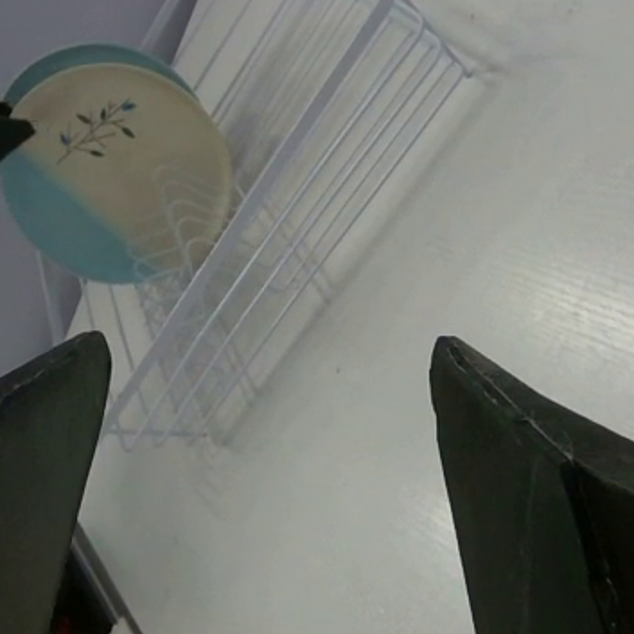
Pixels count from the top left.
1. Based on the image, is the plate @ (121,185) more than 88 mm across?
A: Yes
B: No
A: Yes
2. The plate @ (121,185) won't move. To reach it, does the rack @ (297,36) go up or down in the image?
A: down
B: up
A: down
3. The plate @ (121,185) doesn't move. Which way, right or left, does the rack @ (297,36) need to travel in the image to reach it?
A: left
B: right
A: left
